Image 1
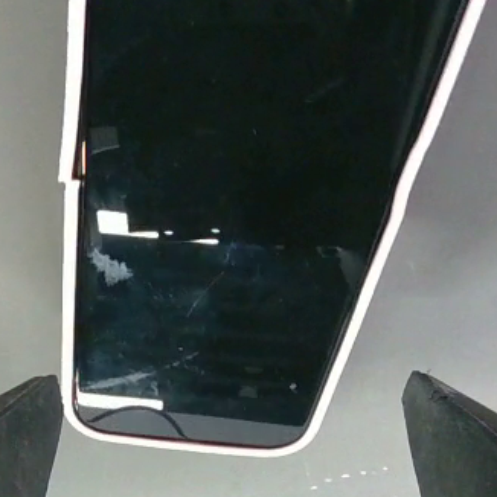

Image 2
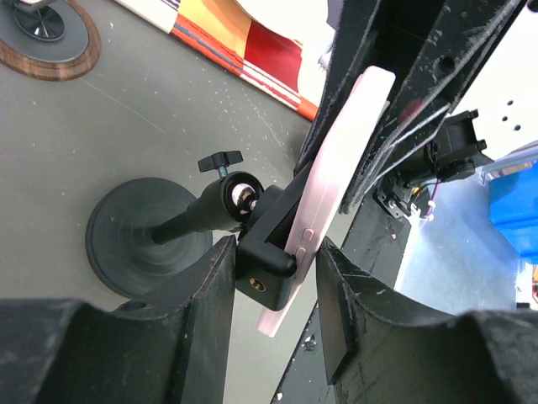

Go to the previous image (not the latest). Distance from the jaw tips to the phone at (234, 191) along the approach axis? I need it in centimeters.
2.5 centimetres
